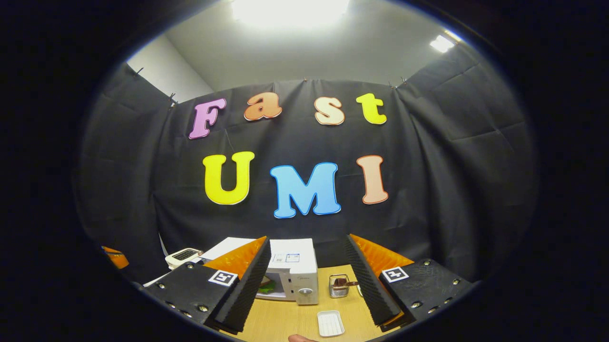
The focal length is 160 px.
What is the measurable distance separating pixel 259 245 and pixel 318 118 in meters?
0.837

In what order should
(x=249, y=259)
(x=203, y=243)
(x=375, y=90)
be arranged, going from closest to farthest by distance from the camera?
1. (x=249, y=259)
2. (x=203, y=243)
3. (x=375, y=90)

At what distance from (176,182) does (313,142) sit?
876 mm

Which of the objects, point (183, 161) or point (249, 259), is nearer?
point (249, 259)

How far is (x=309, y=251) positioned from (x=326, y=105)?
0.881 meters

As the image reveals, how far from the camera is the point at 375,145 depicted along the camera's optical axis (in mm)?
836

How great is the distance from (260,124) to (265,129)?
0.170 feet

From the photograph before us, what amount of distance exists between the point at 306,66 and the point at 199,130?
1.535 metres

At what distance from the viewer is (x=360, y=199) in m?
0.778

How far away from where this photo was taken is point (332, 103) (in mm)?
855

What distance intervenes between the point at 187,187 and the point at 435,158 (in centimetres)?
146.0

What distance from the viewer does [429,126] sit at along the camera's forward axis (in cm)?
64.7

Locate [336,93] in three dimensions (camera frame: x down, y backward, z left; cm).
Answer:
(-60.9, -88.0, -21.1)

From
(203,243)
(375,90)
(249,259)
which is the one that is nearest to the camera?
(249,259)

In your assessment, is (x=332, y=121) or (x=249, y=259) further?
(x=332, y=121)

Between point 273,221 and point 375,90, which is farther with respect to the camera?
point 375,90

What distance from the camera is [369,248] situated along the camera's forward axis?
112 millimetres

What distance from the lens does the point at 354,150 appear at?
822mm

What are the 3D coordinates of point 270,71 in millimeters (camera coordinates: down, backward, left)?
(-1517, -1538, 462)

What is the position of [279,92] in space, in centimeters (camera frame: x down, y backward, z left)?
(-58.1, -82.4, 16.5)

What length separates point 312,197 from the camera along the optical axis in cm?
75.8

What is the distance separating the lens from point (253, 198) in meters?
0.731

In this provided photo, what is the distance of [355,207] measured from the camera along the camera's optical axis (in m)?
0.767
